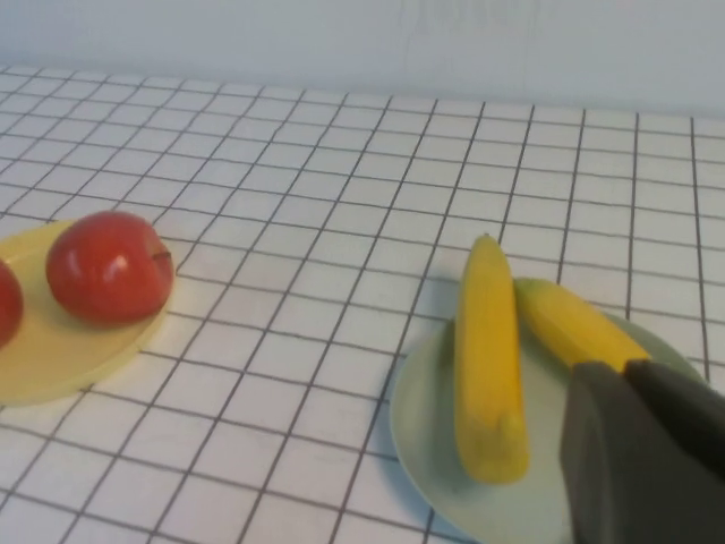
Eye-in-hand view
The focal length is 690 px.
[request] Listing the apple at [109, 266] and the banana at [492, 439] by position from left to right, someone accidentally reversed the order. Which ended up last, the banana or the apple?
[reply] the apple
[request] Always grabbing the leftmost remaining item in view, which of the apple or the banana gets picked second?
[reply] the banana
